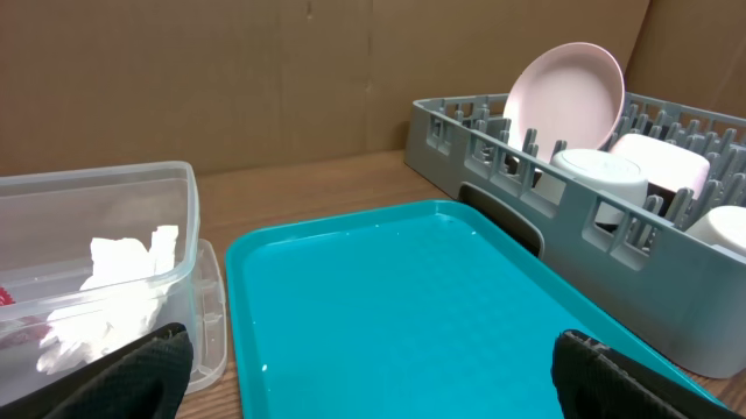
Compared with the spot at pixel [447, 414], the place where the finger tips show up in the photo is higher.
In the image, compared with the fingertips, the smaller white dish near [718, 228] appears higher.
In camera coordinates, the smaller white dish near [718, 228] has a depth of 28.8 cm.
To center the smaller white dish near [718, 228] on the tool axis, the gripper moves 26.5 cm right and 6.7 cm down.
